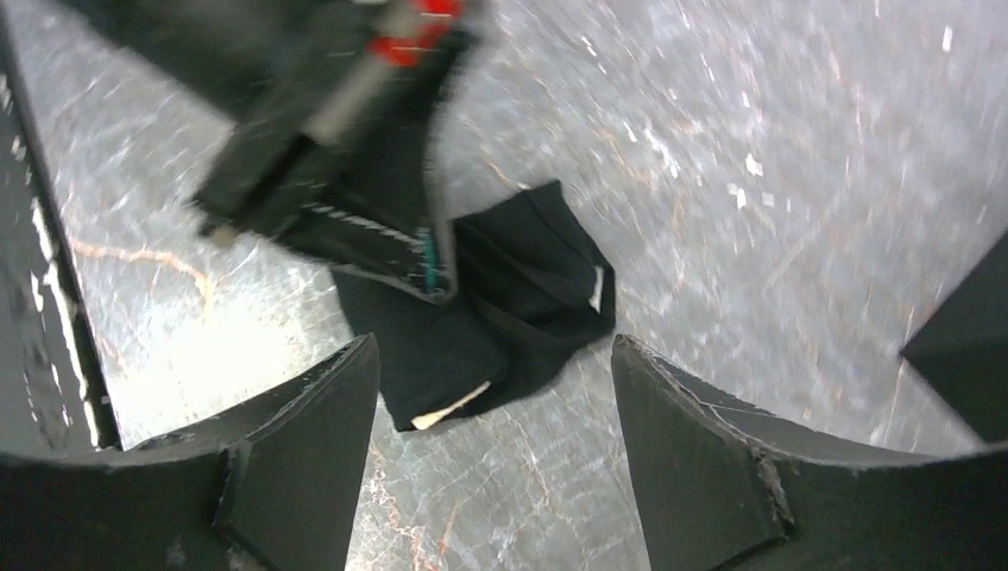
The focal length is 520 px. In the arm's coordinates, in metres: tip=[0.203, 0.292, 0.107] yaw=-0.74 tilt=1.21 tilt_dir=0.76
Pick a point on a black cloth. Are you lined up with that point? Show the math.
Black cloth: pixel (502, 336)
Where the gripper would land if lowered straight down: (467, 380)
Gap right in the image: about 0.017 m
Gap up in the image: about 0.022 m
Image right, in the arm's axes = (cos(yaw), sin(yaw)) = (cos(-0.74), sin(-0.74)) = (0.738, -0.674)
Image up, in the arm's axes = (-sin(yaw), cos(yaw)) = (0.674, 0.738)
Move = gap right * image right + gap up * image up = 0.017 * (0.738, -0.674) + 0.022 * (0.674, 0.738) = (0.027, 0.005) m
New position = tip + move = (0.203, 0.292) + (0.027, 0.005) = (0.230, 0.297) m
Distance to move = sqrt(0.027^2 + 0.005^2) = 0.027 m
Lined up (within 0.02 m)? 0.027 >= 0.02, so no
